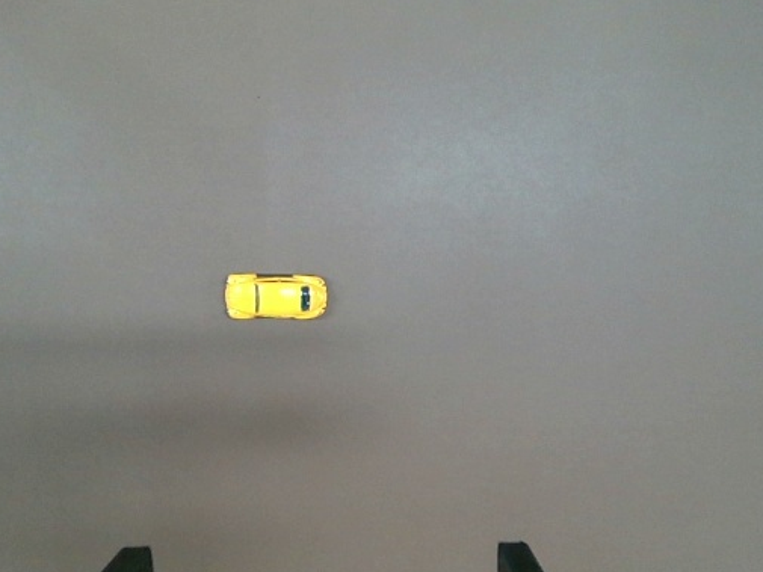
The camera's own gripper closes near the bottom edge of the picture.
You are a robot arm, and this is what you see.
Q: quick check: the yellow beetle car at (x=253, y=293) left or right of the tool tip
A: left
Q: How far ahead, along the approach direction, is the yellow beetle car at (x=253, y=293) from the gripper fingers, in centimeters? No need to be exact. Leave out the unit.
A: 43
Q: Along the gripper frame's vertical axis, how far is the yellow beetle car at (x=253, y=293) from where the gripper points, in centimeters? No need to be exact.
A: up: 6
